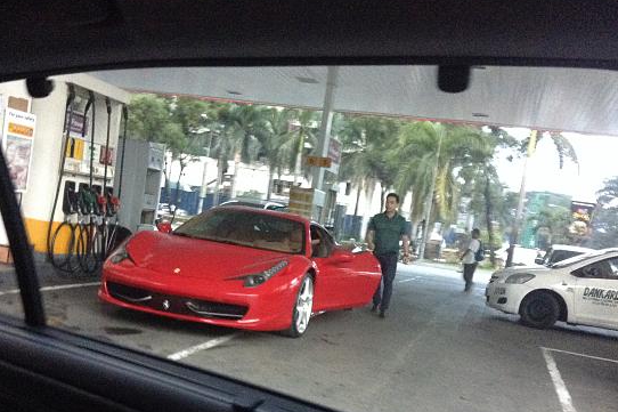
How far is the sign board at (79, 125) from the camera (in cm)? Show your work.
Edge pixels: (77, 111), (78, 136)
True span ≈ 34.6 cm
Apparent span = √((78 − 77)² + (136 − 111)²) = 25 px
Focal length ≈ 640 px
Distance = focal length × true span ÷ apparent span = 640 × 34.6 ÷ 25 = 885.8 cm
